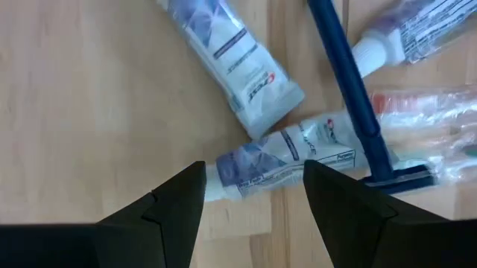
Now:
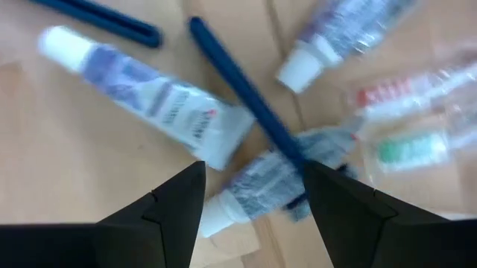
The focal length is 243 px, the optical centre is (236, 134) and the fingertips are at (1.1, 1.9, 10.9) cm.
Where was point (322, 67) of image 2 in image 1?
[385, 63]
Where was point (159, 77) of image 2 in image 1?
[234, 18]
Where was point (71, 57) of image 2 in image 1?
out of view
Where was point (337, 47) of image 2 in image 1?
[405, 47]
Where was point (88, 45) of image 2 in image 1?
out of view
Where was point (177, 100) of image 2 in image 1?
[247, 51]
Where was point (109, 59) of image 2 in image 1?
out of view
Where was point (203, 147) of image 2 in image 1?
[250, 109]
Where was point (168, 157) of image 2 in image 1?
[207, 112]
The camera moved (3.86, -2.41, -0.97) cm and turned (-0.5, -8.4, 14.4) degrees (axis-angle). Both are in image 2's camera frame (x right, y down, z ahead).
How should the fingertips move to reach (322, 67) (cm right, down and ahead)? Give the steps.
In image 1: (385, 63)
Lens distortion: small
Without the rotation = (385, 63) rotated by (0.5, 8.4, -14.4) degrees = (413, 10)
Shift in x = 413 - 322 = 91 px
Pixels from centre = 413 - 236 = 177 px
Depth = (focal length * move right - pixels from centre * move ahead) / shift = (243 * 3.86 - 177 * (-0.97)) / 91 = (937.98 - (-171.69)) / 91 = 1109.67 / 91 = 12.2 cm
Right of the camera = (x - centre x) * depth / focal length = (322 - 236) * 12.2 / 243 = 4.3 cm
Down from the camera = (y - centre y) * depth / focal length = (67 - 134) * 12.2 / 243 = -3.4 cm
From the fingertips = (right, down, depth) - fingertips = (4.3, -3.4, 12.2) - (1.1, 1.9, 10.9) = (3.2, -5.3, 1.3) cm
Is that point where the fingertips would close? no
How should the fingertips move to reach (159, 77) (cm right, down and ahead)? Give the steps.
In image 1: (234, 18)
Lens distortion: small
Without the rotation = (234, 18) rotated by (0.5, 8.4, -14.4) degrees = (240, 15)
Shift in x = 240 - 159 = 81 px
Pixels from centre = 240 - 236 = 4 px
Depth = (focal length * move right - pixels from centre * move ahead) / shift = (243 * 3.86 - 4 * (-0.97)) / 81 = (937.98 - (-3.88)) / 81 = 941.86 / 81 = 11.6 cm
Right of the camera = (x - centre x) * depth / focal length = (159 - 236) * 11.6 / 243 = -3.7 cm
Down from the camera = (y - centre y) * depth / focal length = (77 - 134) * 11.6 / 243 = -2.7 cm
From the fingertips = (right, down, depth) - fingertips = (-3.7, -2.7, 11.6) - (1.1, 1.9, 10.9) = (-4.8, -4.6, 0.7) cm
Is that point where the fingertips would close? no
